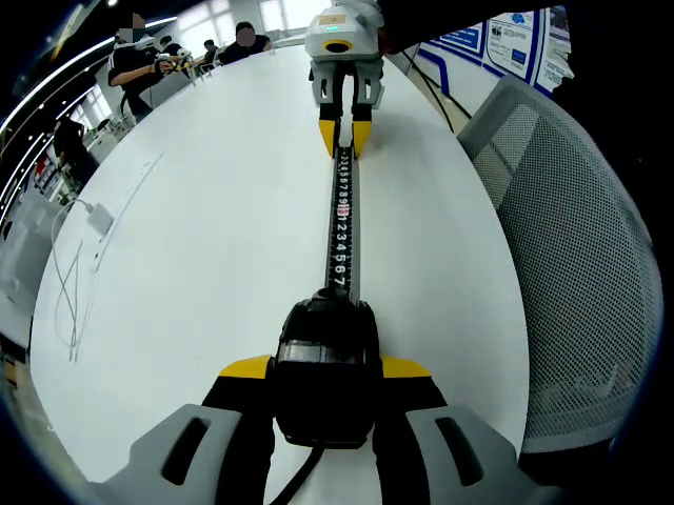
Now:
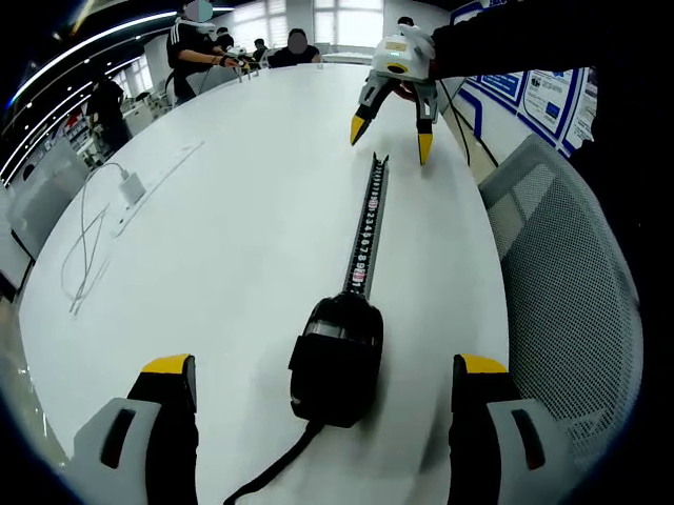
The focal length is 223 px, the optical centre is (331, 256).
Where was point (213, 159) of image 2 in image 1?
[173, 168]
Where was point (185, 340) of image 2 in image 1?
[175, 366]
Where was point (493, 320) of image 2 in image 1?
[501, 280]
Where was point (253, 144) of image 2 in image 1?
[210, 143]
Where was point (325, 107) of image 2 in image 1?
[281, 89]
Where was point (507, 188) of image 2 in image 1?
[487, 137]
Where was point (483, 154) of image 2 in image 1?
[455, 108]
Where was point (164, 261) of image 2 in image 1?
[141, 287]
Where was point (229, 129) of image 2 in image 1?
[185, 134]
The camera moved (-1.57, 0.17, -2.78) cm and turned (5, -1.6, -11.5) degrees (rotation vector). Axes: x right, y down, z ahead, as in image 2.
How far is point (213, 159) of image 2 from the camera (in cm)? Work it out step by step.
Match in image 1: (173, 168)
Lens distortion: too large to triangulate
Estimated depth ~ 35.9 cm
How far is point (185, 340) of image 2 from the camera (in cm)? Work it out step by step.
Match in image 1: (175, 366)
Lens distortion: too large to triangulate
Estimated depth ~ 17.5 cm
